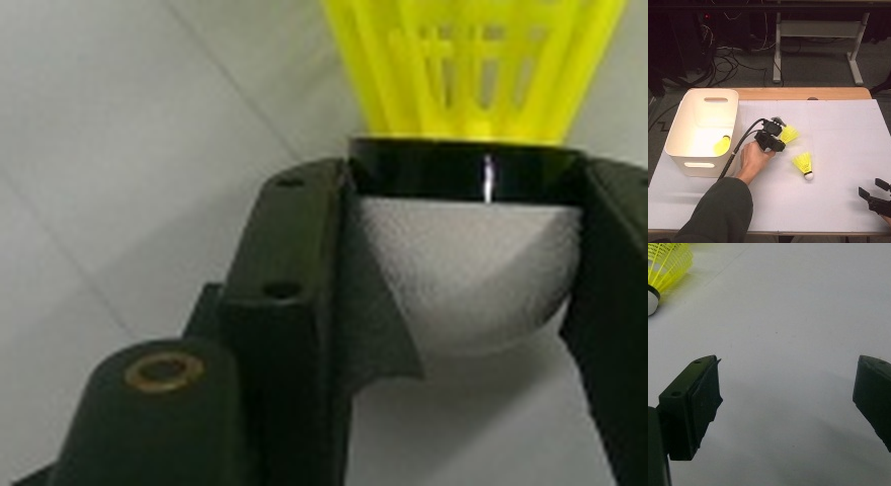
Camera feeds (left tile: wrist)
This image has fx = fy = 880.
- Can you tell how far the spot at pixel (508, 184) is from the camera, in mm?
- Roughly 81 millimeters.
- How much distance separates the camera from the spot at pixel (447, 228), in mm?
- It's 82 millimeters away.
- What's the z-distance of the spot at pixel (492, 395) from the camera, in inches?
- It's roughly 4.4 inches from the lens.
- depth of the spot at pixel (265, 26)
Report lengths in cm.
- Maybe 12.3 centimeters.
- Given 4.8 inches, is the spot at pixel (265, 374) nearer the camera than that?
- Yes.
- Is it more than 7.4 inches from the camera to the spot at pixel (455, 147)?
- No.
